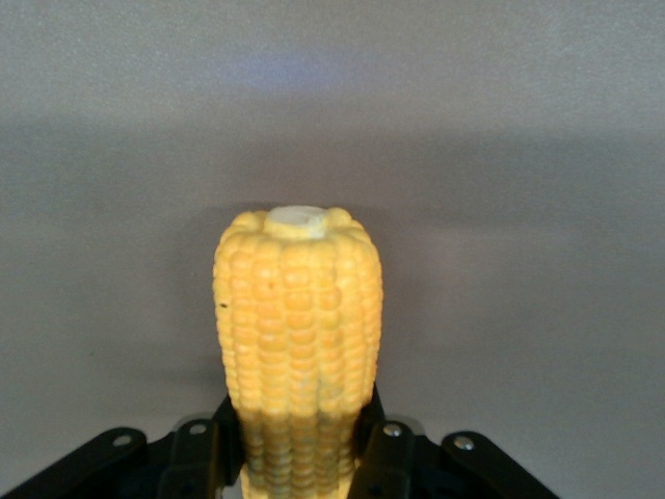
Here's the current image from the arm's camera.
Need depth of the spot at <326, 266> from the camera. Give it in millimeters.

109 mm.

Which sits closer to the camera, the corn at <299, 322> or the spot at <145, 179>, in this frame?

The corn at <299, 322>.

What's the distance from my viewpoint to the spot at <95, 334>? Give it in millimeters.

157 mm.

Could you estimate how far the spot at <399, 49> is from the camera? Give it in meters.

0.124 m.

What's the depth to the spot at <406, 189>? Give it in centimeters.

13.9 cm.

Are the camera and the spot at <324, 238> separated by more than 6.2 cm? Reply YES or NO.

YES.

